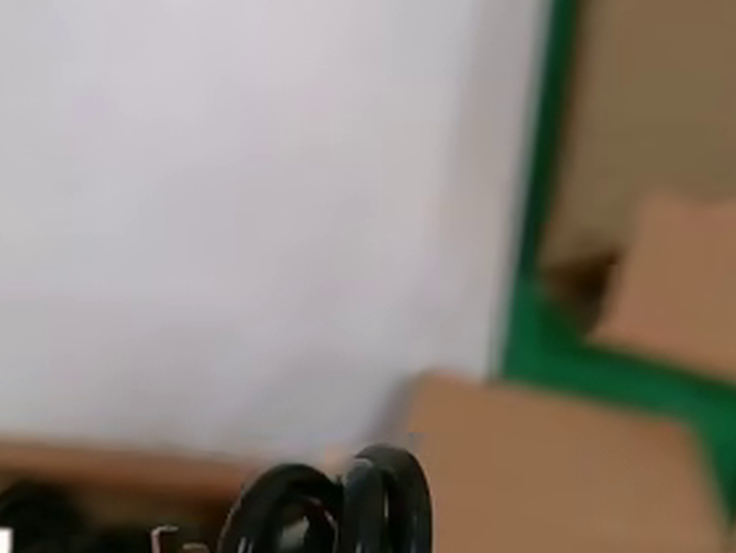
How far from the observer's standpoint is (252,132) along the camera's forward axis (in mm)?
382

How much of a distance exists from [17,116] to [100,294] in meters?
0.071

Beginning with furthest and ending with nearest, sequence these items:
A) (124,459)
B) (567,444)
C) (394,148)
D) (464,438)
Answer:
1. (394,148)
2. (567,444)
3. (464,438)
4. (124,459)

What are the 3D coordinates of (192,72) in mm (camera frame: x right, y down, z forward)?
(-65, -74, 382)

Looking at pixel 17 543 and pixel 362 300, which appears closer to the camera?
pixel 17 543

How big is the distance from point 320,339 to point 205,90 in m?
0.101

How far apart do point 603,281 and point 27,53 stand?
0.222m

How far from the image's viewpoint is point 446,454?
32.7cm

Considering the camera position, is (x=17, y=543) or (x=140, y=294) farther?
(x=140, y=294)

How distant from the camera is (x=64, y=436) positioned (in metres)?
0.329

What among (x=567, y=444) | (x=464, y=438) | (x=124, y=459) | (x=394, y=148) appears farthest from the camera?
(x=394, y=148)

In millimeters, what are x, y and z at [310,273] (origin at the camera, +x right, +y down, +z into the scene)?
(-21, -1, 372)

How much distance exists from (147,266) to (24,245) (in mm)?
43

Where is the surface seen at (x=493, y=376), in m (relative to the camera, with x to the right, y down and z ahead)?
(0.046, 0.037, 0.385)

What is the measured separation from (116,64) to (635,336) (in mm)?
205

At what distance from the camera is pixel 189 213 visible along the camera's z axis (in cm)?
36.5

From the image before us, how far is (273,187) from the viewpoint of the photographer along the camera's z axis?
0.378 meters

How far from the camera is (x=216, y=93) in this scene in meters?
0.382

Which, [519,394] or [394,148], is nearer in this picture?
[519,394]

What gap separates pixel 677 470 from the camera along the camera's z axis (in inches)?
15.20

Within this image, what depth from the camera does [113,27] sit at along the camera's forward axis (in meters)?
0.378

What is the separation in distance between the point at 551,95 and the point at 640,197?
5.3 centimetres

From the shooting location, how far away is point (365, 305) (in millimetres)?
375
